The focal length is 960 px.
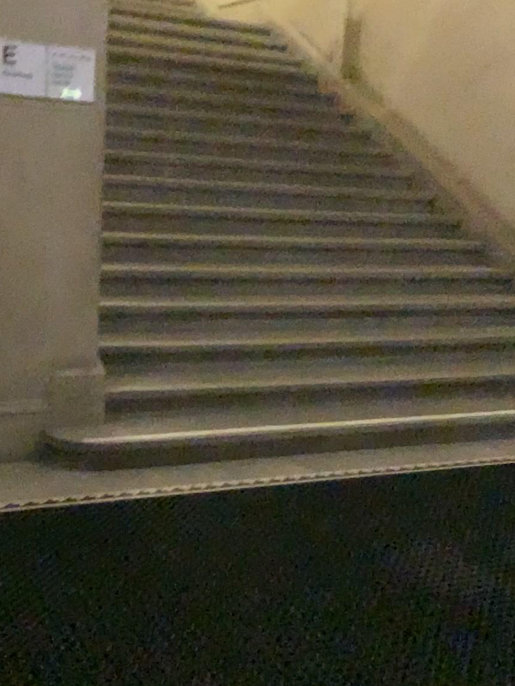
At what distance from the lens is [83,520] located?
3.75m

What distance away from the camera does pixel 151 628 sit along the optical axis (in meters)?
2.91

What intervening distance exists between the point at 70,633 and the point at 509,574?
5.32 feet

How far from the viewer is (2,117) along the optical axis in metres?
4.16

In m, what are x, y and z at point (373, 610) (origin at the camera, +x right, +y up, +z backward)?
(0.38, -0.88, -3.14)

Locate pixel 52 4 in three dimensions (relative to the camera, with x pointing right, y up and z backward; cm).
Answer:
(-86, 142, -404)

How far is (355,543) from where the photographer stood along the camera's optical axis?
12.2 ft

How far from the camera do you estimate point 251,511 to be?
3983 mm

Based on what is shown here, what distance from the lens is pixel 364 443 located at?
16.2 ft

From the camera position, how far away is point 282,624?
300cm

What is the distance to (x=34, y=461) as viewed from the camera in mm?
4373

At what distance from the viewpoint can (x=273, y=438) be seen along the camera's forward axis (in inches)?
191

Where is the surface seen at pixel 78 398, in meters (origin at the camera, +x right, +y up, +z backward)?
(-0.89, -0.28, -4.75)
